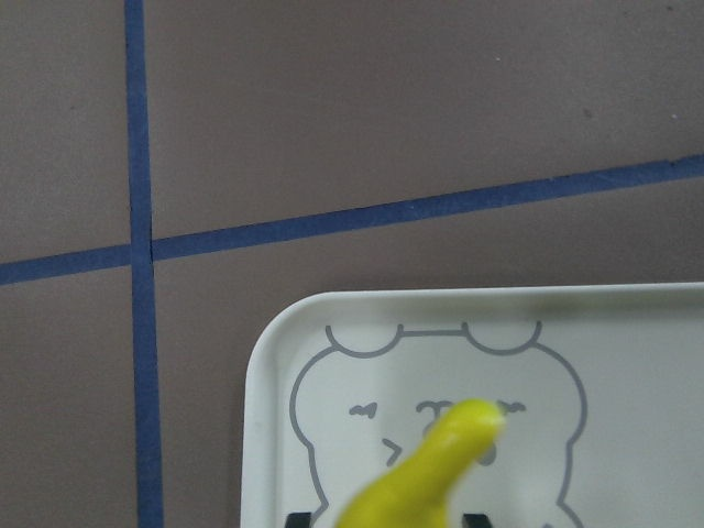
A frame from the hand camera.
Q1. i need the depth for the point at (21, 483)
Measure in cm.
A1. 20.2 cm

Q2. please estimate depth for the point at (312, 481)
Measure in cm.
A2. 19.4 cm

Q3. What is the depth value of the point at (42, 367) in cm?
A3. 21.4 cm

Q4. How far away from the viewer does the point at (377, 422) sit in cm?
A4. 19.8 cm

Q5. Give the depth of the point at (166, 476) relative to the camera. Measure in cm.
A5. 19.9 cm

